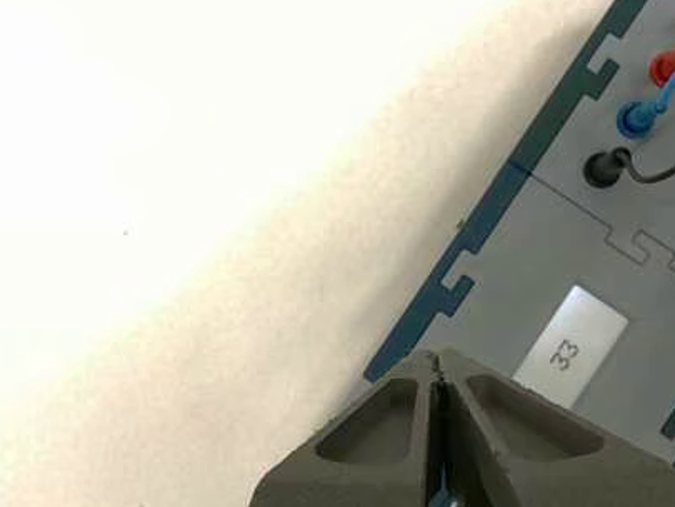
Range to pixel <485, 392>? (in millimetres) 112
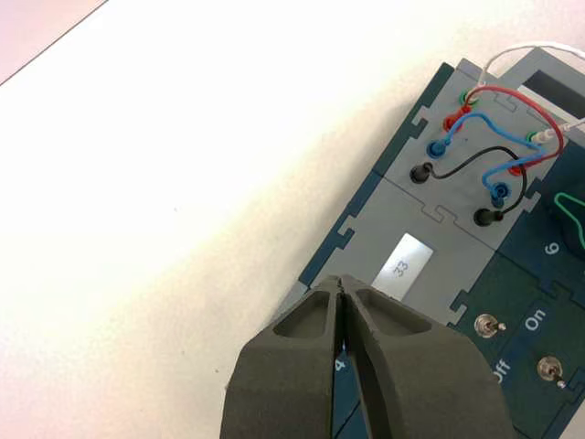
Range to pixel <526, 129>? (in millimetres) 289
